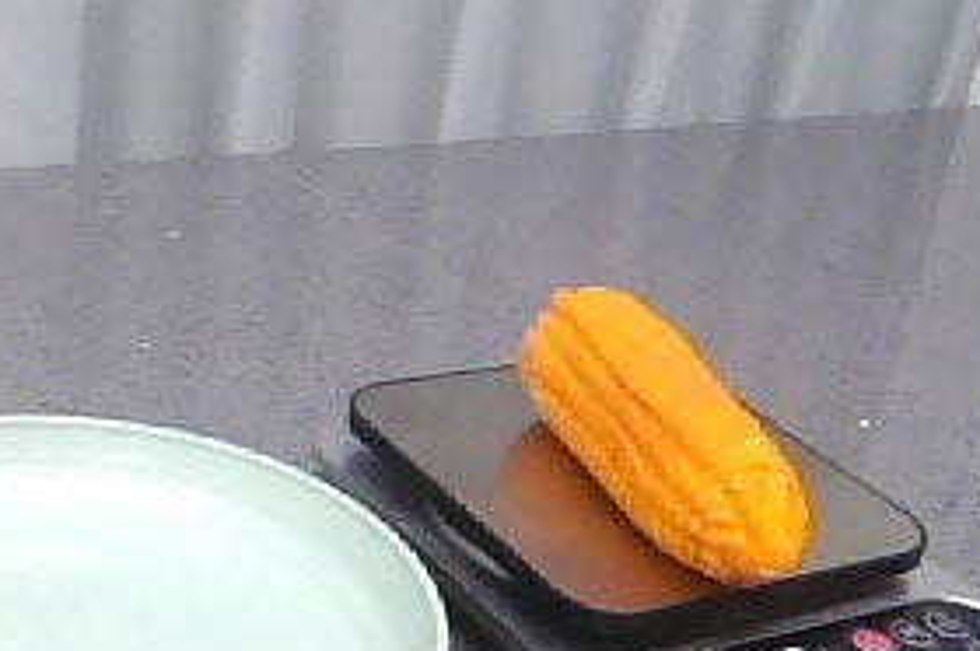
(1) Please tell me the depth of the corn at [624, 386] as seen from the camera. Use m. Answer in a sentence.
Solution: The corn at [624, 386] is at a depth of 0.492 metres.
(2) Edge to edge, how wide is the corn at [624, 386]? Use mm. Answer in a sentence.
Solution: In reality, the corn at [624, 386] is 45 millimetres wide.
